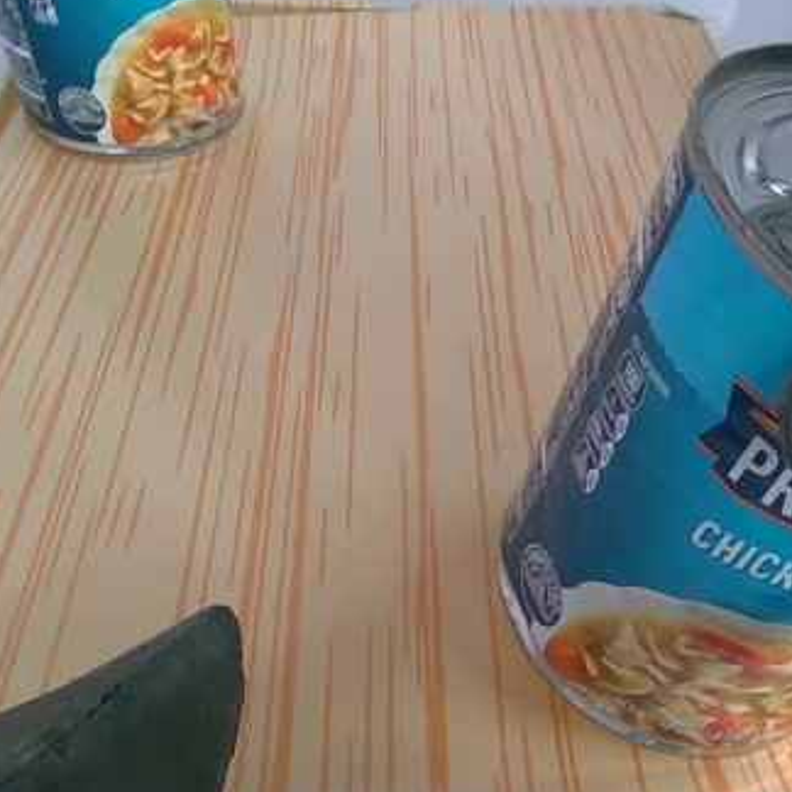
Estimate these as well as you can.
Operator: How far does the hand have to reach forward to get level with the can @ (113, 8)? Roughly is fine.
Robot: 26 centimeters
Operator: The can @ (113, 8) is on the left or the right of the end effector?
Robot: left
